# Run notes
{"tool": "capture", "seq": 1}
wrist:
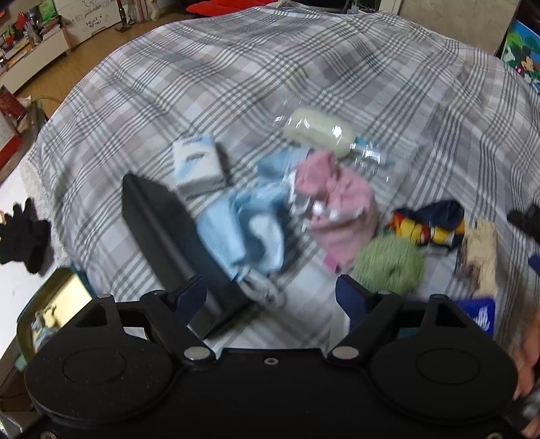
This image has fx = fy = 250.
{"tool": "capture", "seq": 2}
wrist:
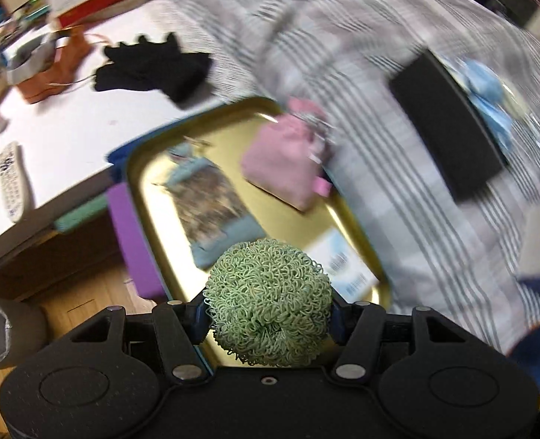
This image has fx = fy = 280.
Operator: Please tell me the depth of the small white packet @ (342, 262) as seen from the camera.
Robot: ~27.4 centimetres
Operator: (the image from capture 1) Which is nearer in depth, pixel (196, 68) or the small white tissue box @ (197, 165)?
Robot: the small white tissue box @ (197, 165)
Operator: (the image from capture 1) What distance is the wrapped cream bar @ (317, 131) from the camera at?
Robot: ~27.8 centimetres
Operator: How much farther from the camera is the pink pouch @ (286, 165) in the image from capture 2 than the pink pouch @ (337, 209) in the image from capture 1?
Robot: 7.3 centimetres
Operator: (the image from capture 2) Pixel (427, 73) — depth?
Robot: ~22.9 centimetres
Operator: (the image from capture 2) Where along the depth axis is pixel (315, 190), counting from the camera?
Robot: ~27.5 centimetres
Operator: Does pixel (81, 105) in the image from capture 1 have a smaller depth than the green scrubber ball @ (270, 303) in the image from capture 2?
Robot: no
